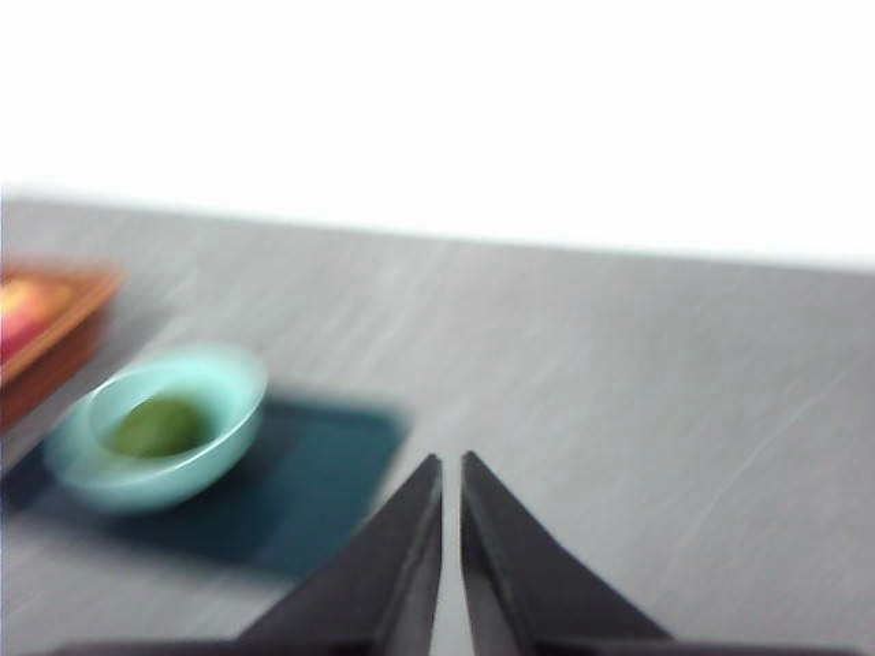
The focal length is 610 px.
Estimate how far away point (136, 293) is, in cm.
66.3
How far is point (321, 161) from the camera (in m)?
0.774
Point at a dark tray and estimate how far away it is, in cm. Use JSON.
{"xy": [295, 498], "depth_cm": 43.1}
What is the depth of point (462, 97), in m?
0.683
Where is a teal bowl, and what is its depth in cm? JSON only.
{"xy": [220, 376], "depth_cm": 46.8}
